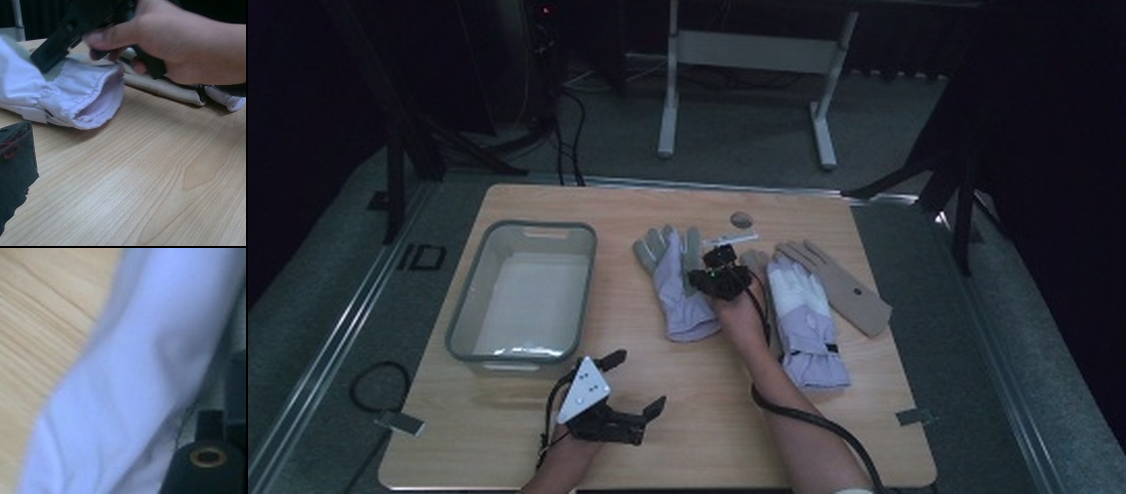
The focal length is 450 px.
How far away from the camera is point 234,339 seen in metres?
0.120

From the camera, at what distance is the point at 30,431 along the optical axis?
16.7 centimetres

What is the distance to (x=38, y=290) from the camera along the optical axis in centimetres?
19.8

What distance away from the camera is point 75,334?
0.180 meters

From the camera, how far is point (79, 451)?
112 millimetres

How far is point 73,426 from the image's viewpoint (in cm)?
11.2

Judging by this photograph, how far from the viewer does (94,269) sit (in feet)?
0.633

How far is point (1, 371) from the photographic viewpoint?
0.185 metres
